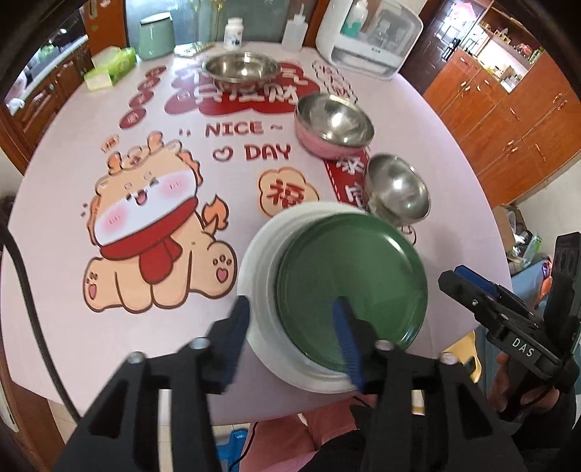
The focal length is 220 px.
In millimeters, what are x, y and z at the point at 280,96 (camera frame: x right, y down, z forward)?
(-18, -296, 371)

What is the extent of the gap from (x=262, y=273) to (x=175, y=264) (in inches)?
3.99

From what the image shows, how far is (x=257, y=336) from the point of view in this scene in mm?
206

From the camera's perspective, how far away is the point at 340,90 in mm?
432

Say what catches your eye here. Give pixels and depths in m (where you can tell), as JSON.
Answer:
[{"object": "wider white plate", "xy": [259, 275], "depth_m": 0.228}, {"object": "shallow steel basin", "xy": [241, 68], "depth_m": 0.357}, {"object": "cartoon dragon", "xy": [145, 232], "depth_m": 0.233}, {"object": "round table", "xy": [73, 344]}, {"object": "glossy green plate", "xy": [348, 287], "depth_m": 0.235}]

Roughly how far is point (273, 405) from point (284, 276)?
0.15 meters

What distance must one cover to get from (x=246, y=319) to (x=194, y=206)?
204mm

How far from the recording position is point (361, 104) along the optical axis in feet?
1.40

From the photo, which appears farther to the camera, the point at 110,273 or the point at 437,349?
the point at 437,349

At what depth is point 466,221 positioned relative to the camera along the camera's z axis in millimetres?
377

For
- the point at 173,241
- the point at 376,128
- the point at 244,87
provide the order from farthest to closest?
the point at 376,128 > the point at 244,87 > the point at 173,241

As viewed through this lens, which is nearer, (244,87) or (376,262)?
(376,262)

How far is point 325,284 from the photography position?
0.23 metres

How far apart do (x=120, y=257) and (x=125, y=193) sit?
93mm

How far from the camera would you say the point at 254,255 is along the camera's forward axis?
23.3 centimetres

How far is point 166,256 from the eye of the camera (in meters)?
0.23

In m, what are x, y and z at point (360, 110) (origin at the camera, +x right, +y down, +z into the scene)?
(0.115, -0.219, 0.299)

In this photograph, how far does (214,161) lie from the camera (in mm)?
287
